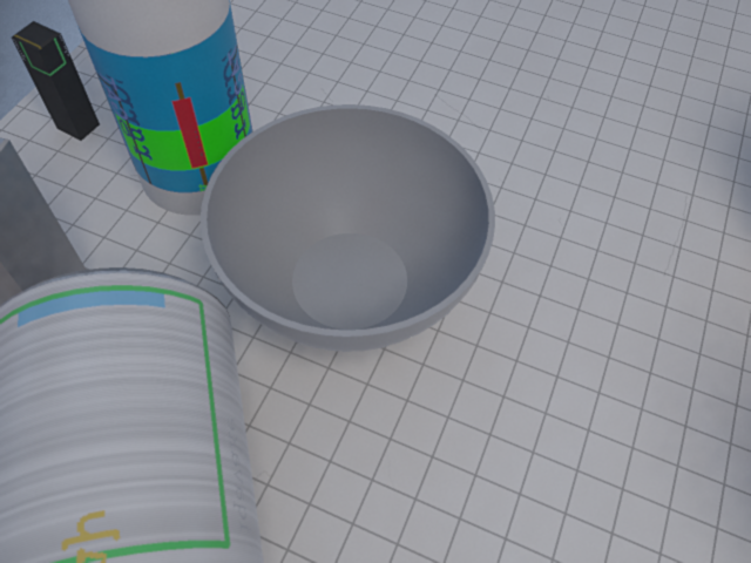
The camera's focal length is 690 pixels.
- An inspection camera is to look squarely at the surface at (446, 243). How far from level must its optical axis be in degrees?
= 35
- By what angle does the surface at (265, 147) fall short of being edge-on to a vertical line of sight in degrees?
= 11
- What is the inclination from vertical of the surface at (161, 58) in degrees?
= 1
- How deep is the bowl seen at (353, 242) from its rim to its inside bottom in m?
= 0.05
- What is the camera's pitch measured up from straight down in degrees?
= 33
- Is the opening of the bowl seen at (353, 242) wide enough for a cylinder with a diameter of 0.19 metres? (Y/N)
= N
